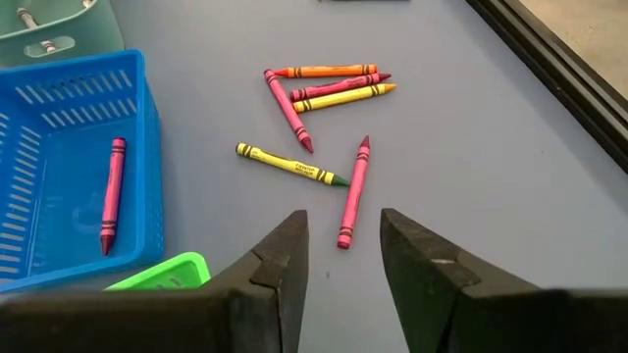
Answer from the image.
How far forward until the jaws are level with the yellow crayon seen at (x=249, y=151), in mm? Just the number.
139
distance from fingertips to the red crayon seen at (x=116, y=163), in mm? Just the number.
204
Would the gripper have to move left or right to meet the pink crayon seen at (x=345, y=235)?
right
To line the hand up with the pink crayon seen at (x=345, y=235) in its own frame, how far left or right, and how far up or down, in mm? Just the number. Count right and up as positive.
[11, -58]
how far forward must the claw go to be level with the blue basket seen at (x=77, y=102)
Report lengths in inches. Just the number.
6
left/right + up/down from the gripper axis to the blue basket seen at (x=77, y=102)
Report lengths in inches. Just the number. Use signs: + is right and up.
[-8, 1]
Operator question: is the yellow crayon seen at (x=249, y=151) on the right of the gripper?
No
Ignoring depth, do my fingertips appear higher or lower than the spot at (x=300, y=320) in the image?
Higher
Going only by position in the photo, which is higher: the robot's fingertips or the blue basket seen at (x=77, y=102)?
The blue basket seen at (x=77, y=102)
